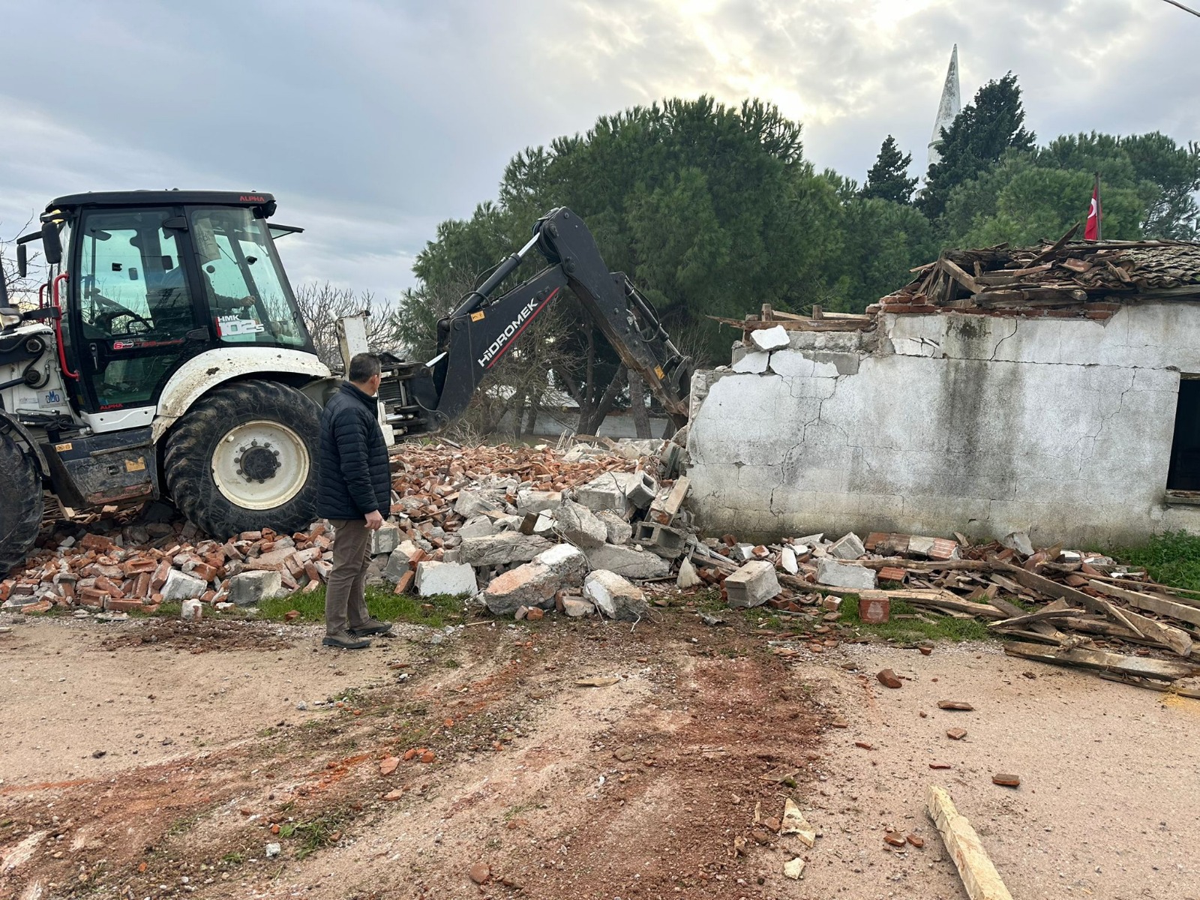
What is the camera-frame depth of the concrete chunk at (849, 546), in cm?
694.9
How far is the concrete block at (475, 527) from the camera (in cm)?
672.1
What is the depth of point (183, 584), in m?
5.992
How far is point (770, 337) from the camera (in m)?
7.285
